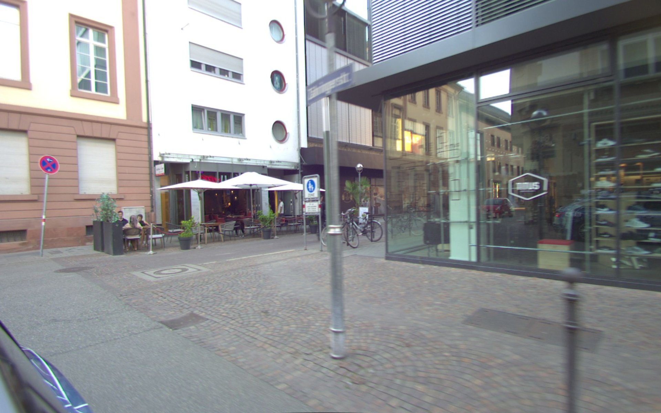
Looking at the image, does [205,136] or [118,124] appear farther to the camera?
[205,136]

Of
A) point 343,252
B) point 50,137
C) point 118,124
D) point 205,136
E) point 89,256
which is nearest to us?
point 343,252

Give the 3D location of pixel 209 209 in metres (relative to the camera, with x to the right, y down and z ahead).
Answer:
(-6.97, 0.24, 20.68)

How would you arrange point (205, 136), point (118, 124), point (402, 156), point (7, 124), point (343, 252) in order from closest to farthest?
point (343, 252) → point (7, 124) → point (118, 124) → point (205, 136) → point (402, 156)

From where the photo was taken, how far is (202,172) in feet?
54.7

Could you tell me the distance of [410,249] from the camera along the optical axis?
28.7 feet

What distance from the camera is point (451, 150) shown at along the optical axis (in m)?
7.26

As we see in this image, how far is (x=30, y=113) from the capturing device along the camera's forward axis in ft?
39.1

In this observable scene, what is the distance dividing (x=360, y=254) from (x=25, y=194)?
39.2 ft

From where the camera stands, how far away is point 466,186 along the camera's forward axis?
7038mm

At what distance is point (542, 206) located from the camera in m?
9.60

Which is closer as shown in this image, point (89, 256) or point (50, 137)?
point (89, 256)

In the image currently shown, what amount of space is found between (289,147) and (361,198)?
534 cm

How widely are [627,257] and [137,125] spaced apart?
52.2ft

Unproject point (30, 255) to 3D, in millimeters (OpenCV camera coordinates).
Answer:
(-9609, 1579, 11178)

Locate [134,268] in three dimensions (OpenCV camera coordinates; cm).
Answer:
(-451, 146, 813)

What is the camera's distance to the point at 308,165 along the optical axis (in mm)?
20756

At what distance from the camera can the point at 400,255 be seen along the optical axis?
7682mm

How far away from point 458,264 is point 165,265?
6829mm

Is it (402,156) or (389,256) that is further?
(402,156)

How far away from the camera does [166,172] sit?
14.2m

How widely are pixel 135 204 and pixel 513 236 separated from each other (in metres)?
13.9

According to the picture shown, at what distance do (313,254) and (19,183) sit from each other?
10.8 m
